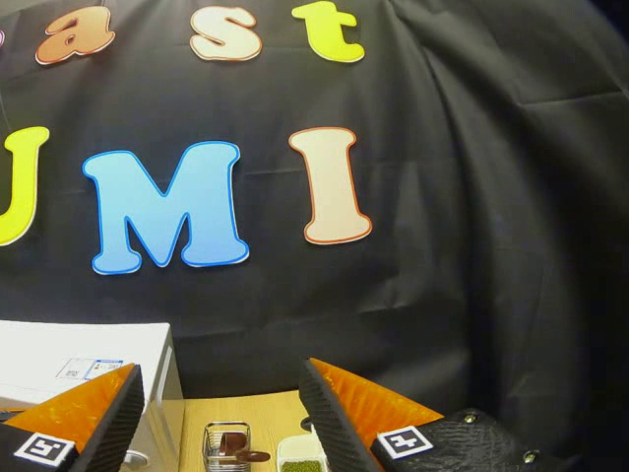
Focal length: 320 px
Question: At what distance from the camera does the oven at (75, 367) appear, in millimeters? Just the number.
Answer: 317

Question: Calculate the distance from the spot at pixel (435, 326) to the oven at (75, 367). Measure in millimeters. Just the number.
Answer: 813

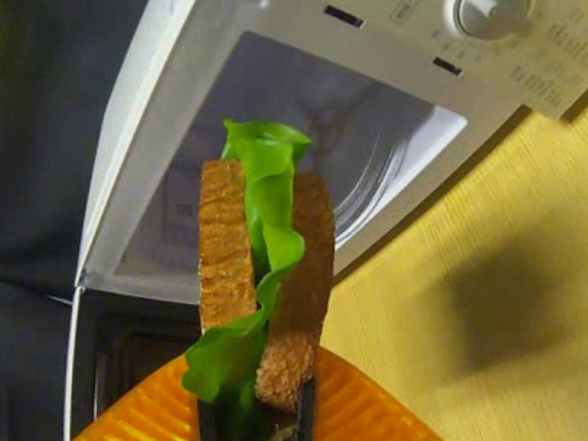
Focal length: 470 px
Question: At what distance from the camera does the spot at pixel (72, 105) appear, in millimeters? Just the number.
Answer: 592

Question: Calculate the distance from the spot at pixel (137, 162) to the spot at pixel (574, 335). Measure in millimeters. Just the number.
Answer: 311

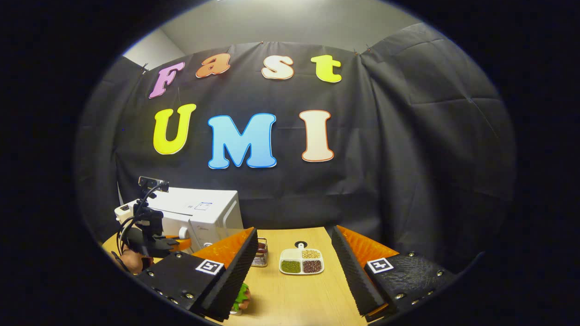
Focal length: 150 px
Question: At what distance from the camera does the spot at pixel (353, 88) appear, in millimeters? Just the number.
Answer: 736

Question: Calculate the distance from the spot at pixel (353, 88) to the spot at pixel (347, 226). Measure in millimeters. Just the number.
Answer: 925

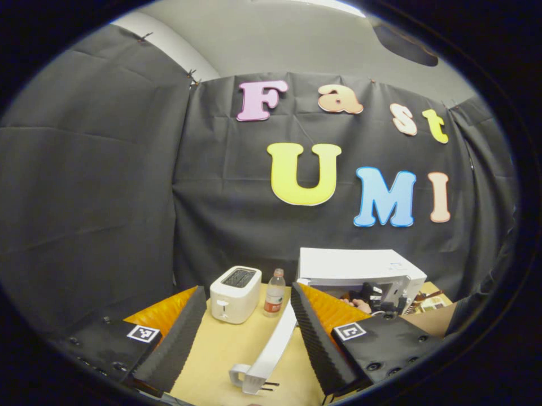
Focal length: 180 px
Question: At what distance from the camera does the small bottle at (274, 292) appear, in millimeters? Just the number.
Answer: 553

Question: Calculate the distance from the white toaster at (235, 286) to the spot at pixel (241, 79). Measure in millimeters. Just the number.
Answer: 1236

